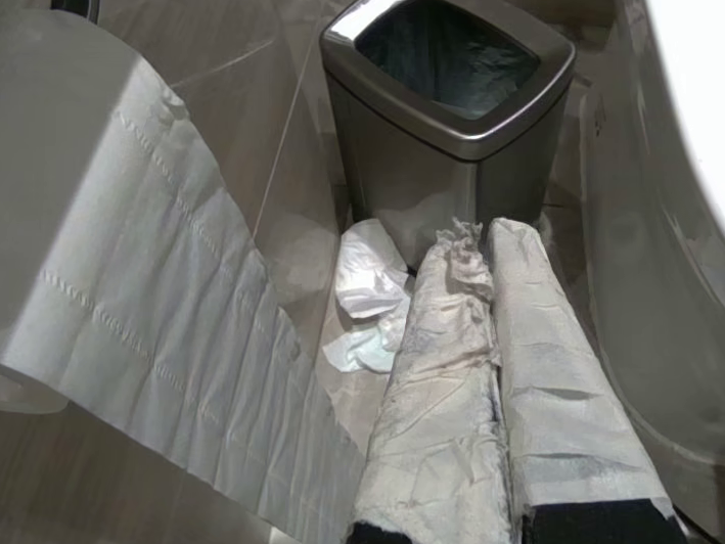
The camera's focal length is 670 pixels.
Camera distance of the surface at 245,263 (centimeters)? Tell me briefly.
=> Close to 29.8 cm.
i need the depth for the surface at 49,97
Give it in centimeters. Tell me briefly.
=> About 19.9 cm from the camera.
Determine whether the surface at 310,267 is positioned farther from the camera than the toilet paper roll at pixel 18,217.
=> Yes
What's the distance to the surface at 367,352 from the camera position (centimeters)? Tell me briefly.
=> Roughly 84.0 cm from the viewpoint.
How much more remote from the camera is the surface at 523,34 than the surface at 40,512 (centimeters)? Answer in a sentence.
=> The surface at 523,34 sits 33.1 cm further back.
